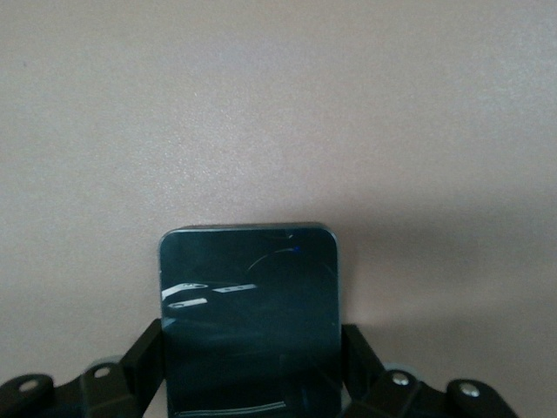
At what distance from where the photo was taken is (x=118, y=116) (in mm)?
156

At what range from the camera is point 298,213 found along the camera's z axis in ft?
0.491

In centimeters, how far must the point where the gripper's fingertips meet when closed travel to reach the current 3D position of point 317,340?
4.0

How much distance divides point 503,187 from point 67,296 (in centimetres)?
20.4

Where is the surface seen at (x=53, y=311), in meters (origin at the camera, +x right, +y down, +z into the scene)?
(-0.109, 0.048, 0.160)

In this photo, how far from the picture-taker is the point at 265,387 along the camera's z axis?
0.439 feet

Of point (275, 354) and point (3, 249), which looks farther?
point (3, 249)

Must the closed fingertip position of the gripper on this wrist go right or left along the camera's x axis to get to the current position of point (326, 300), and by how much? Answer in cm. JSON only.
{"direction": "right", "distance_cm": 2.9}

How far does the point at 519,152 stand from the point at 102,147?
0.607ft

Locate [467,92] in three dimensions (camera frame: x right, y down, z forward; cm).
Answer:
(8.0, -5.0, 14.2)

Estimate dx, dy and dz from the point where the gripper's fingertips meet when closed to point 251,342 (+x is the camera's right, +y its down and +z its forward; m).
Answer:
(-0.001, -0.007, -0.030)

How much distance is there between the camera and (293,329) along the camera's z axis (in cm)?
13.4

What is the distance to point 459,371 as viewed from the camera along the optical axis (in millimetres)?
145

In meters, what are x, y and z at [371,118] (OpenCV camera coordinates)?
(0.039, -0.040, 0.146)

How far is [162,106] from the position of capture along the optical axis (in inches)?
6.06

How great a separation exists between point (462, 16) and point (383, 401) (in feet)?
0.501

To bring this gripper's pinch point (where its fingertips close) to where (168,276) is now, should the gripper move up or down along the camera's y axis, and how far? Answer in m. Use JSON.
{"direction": "up", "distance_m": 0.033}

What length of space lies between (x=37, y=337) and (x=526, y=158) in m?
0.237

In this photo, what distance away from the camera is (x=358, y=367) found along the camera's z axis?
11.8 centimetres

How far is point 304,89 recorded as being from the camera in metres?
0.148

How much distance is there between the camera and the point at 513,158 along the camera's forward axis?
141 millimetres

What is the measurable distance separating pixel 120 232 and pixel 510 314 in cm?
17.7

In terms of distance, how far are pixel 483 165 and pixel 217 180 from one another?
116mm

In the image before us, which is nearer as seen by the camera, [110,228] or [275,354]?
[275,354]
